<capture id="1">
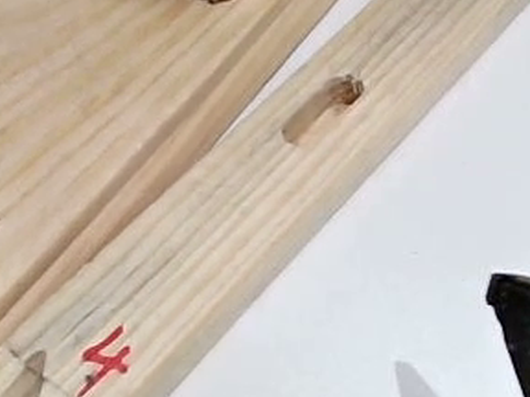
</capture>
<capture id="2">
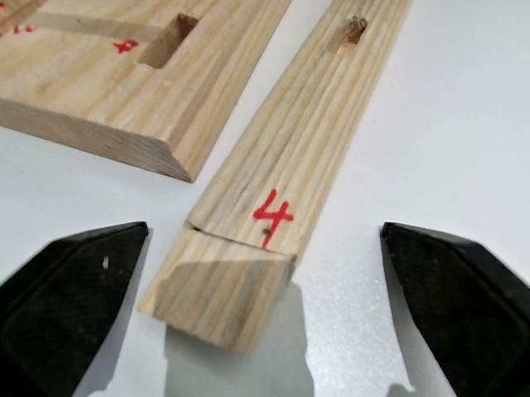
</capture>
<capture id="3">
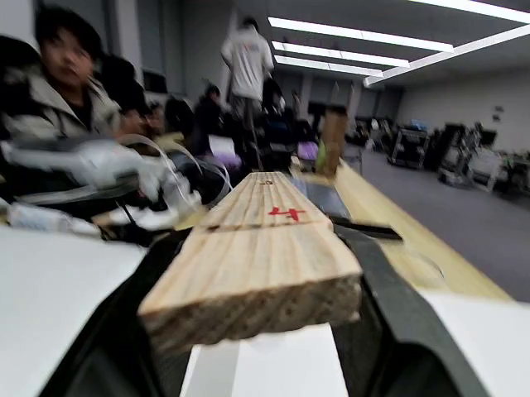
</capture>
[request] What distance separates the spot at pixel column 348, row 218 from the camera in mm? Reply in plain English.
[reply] From the lens, the spot at pixel column 348, row 218 is about 702 mm away.
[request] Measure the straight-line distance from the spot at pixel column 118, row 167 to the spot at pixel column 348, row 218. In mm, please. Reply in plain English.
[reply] In the real scene, the spot at pixel column 118, row 167 and the spot at pixel column 348, row 218 are separated by 593 mm, point to point.
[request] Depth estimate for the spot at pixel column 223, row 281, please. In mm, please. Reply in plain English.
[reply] The depth of the spot at pixel column 223, row 281 is 63 mm.
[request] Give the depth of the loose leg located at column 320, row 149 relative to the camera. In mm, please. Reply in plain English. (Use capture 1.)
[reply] The camera is separated from the loose leg located at column 320, row 149 by 162 mm.
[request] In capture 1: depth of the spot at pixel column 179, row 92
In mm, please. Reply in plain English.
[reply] The scene depth at the spot at pixel column 179, row 92 is 173 mm.
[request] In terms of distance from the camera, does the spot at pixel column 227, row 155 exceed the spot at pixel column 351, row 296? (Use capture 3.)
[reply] Yes
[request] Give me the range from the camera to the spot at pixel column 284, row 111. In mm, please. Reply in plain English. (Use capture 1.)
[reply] In camera coordinates, the spot at pixel column 284, row 111 has a depth of 173 mm.
